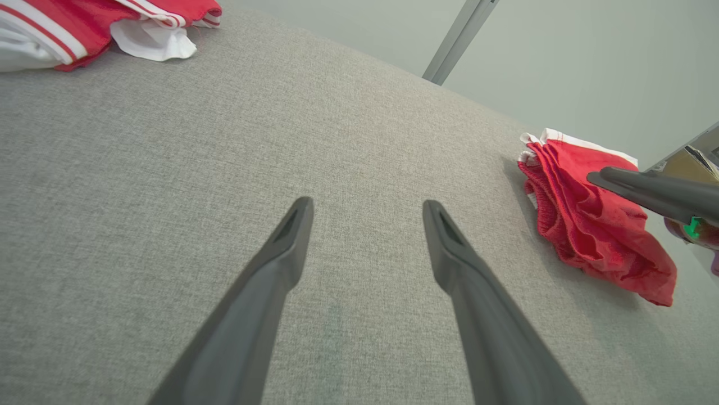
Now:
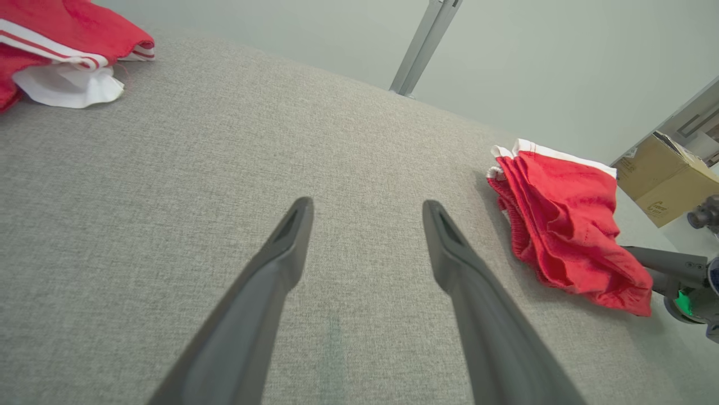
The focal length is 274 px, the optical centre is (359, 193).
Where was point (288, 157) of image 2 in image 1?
[335, 123]
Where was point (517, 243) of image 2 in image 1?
[543, 223]
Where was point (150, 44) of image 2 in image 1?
[219, 12]
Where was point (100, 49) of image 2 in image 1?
[179, 11]
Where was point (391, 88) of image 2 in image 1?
[423, 76]
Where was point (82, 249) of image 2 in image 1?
[168, 174]
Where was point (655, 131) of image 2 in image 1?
[687, 146]
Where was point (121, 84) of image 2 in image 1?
[194, 44]
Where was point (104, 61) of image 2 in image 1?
[183, 21]
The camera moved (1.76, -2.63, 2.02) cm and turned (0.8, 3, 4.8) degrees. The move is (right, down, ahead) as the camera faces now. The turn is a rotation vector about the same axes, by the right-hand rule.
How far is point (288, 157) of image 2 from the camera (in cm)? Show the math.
Same point in image 1: (335, 123)
Lens distortion: small
Without the rotation = (335, 123) rotated by (-0.8, -3, -4.8) degrees = (315, 129)
Shift in y = 129 − 157 = -28 px
Pixels from centre = 129 − 193 = -64 px
Depth = (focal length × move down − pixels from centre × move ahead) ÷ shift = (274 × (-2.63) − (-64) × 2.02) ÷ (-28) = (-720.62 − (-129.28)) ÷ (-28) = -591.34 ÷ (-28) = 21.1 cm
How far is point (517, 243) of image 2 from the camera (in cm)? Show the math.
Same point in image 1: (543, 223)
Lens distortion: small
Without the rotation = (543, 223) rotated by (-0.8, -3, -4.8) degrees = (525, 211)
Shift in y = 211 − 243 = -32 px
Pixels from centre = 211 − 193 = 18 px
Depth = (focal length × move down − pixels from centre × move ahead) ÷ shift = (274 × (-2.63) − 18 × 2.02) ÷ (-32) = (-720.62 − 36.36) ÷ (-32) = -756.98 ÷ (-32) = 23.7 cm
